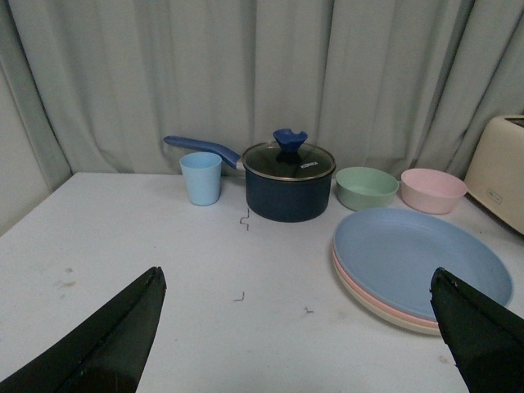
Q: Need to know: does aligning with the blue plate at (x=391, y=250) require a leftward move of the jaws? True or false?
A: false
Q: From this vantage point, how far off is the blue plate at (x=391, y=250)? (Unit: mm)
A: 500 mm
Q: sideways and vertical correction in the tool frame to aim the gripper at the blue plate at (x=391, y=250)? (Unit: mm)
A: 191 mm to the right; 246 mm down
